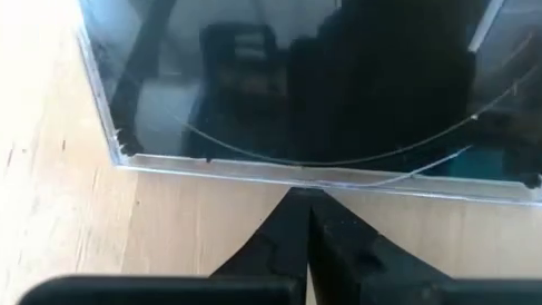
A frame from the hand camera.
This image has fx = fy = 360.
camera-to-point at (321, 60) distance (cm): 11.2
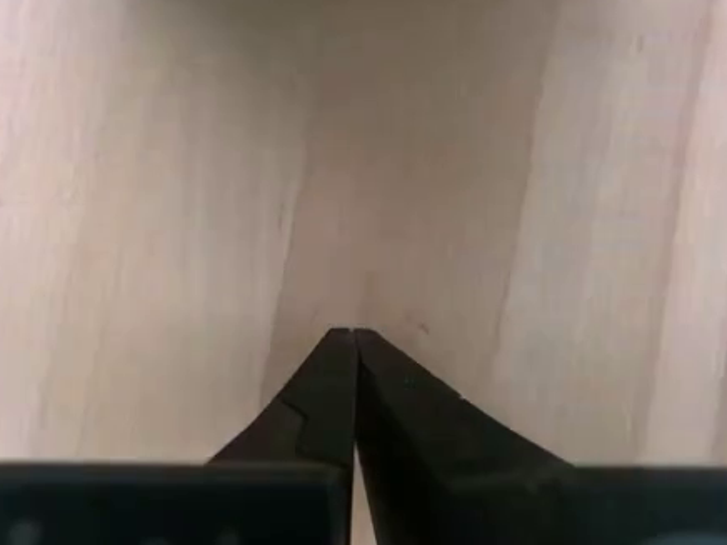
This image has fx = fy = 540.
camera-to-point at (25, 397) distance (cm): 10.6
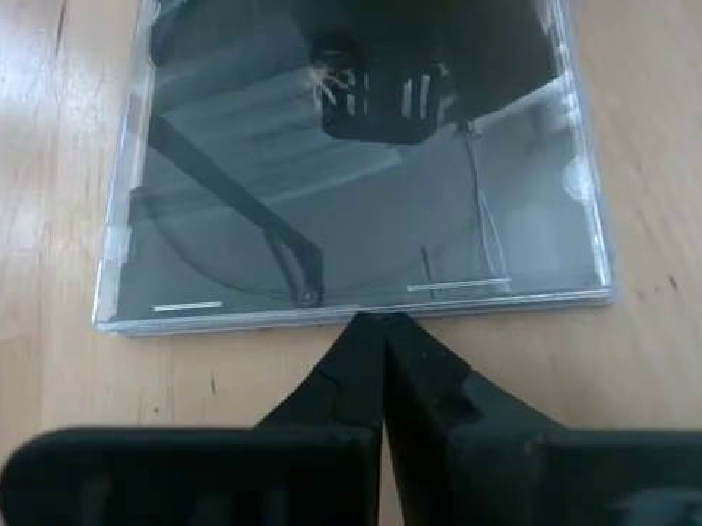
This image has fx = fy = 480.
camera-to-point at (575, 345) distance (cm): 9.0
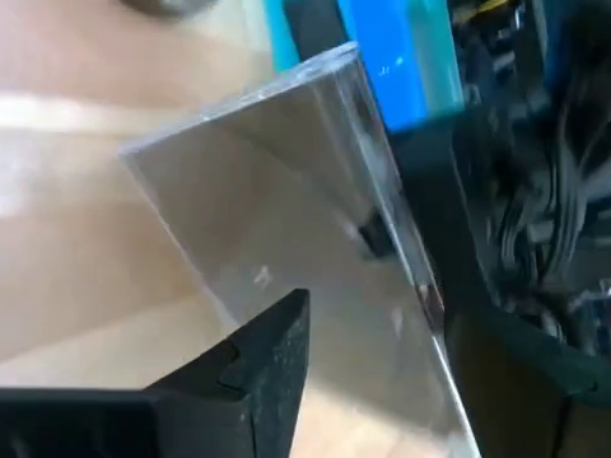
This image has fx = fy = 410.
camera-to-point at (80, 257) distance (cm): 15.7
